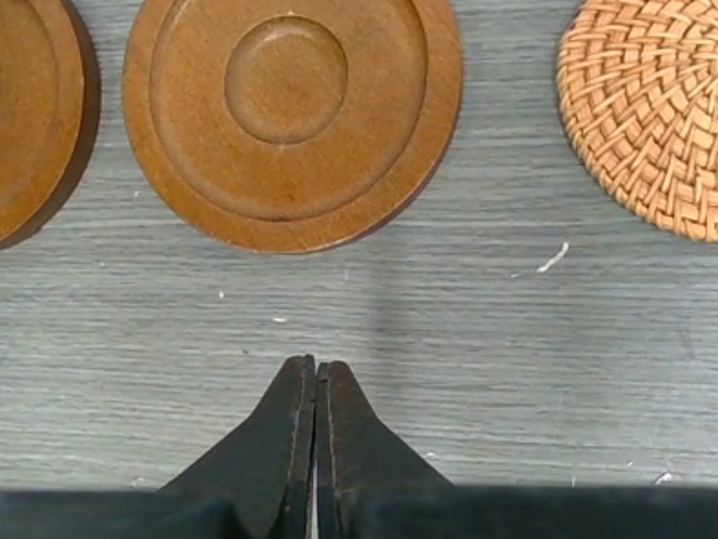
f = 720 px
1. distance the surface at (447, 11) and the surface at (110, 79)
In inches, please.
4.6
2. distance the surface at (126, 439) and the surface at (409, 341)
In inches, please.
4.1
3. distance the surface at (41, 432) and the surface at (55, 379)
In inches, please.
0.8
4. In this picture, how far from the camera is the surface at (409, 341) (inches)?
8.9
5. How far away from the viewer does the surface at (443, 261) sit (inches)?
8.8
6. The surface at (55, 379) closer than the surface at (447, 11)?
Nope.
